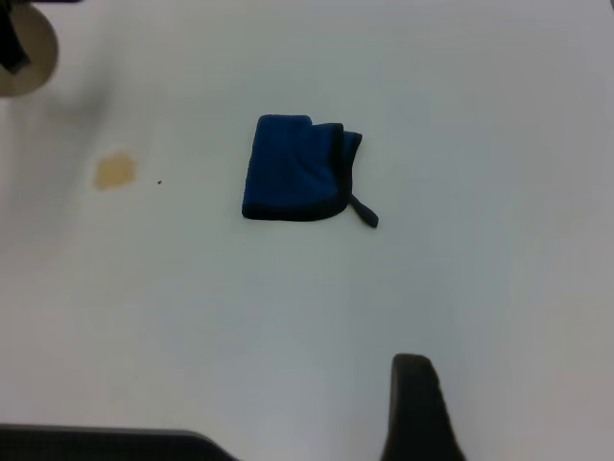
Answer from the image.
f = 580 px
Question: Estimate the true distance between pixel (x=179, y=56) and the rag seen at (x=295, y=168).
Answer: 230 millimetres

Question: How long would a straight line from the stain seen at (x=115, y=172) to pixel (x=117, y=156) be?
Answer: 21 millimetres

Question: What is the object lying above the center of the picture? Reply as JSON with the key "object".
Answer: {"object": "folded cloth"}

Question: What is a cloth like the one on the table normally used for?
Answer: Wiping or drying things

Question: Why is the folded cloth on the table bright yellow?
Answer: The folded cloth isn't yellow; it is dark blue with black edges.

